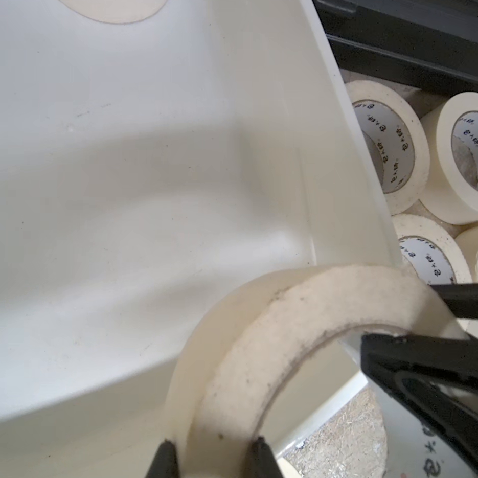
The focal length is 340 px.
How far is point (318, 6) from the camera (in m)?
0.263
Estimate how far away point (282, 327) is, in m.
0.092
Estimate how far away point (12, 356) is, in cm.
23.0
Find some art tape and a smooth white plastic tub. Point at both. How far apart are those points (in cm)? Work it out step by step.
Art tape: pixel (467, 194), depth ≈ 31.8 cm
Smooth white plastic tub: pixel (14, 179), depth ≈ 24.6 cm
Difference in the image plane ≈ 37.7 cm
Depth difference = 31.8 - 24.6 = 7.2 cm
Total distance = √(difference in the image plane² + depth difference²) = √(37.7² + 7.2²) = 38.4 cm
